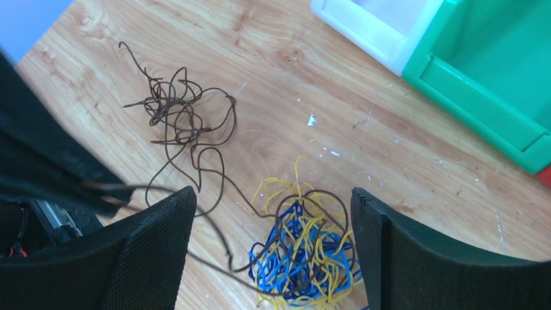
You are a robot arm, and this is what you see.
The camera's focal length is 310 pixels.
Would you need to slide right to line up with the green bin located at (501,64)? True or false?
True
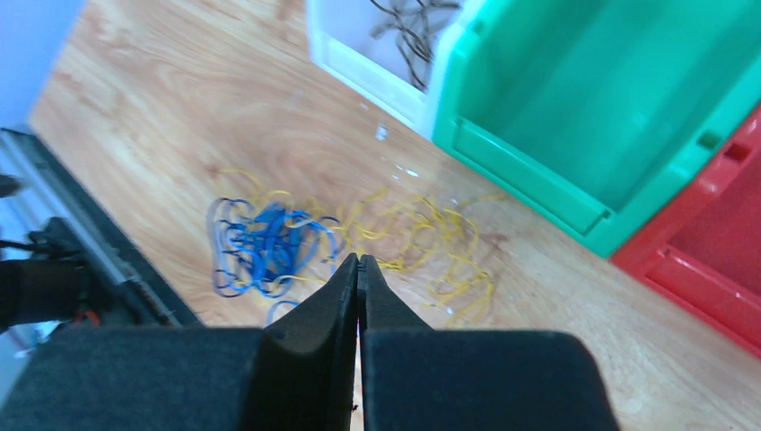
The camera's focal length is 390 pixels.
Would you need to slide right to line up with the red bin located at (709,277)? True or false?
True
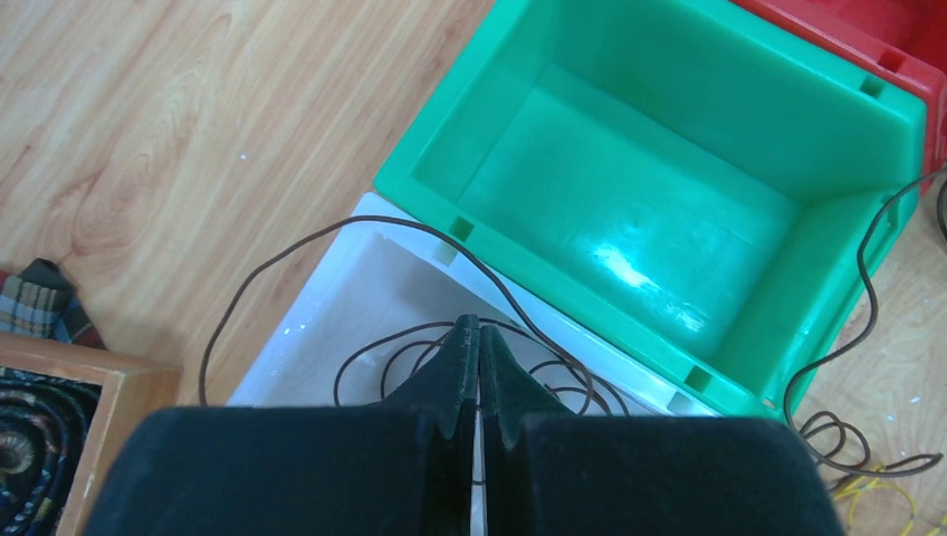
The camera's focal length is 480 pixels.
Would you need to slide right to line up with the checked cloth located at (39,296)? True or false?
False
